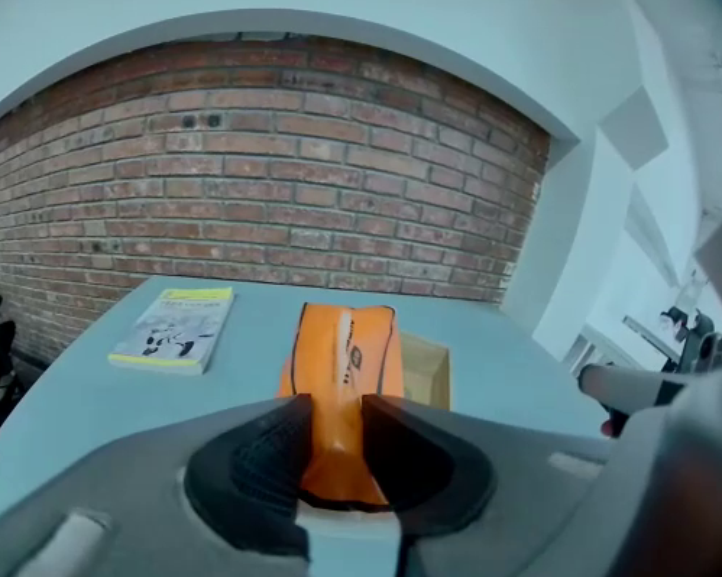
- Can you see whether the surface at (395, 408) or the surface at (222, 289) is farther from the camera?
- The surface at (222, 289).
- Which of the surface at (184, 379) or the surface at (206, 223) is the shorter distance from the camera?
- The surface at (184, 379).
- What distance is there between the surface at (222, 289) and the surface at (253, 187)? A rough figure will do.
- 28 centimetres.
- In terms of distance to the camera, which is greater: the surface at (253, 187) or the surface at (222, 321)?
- The surface at (253, 187).
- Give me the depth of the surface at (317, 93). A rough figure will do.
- 42 centimetres.
